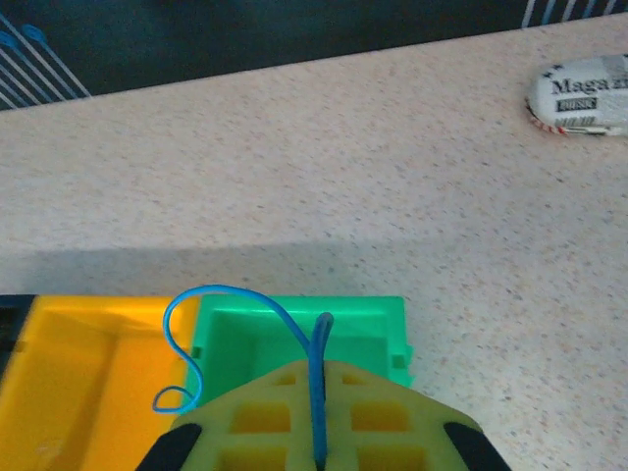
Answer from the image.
Prompt: Can you tell how far the spot at pixel 239,69 is from the camera (millimeters)? Answer in JSON.
Response: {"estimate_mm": 434}

Prompt: Can you tell how far the spot at pixel 601,390 is from the camera (millimeters)? Answer in JSON.
Response: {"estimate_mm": 237}

Prompt: Can you tell how far the spot at pixel 71,137 is from the camera (millimeters)? Answer in JSON.
Response: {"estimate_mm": 445}

Prompt: Can you tell how far the spot at pixel 570,117 is from the camera (millimeters)? Answer in JSON.
Response: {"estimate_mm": 298}

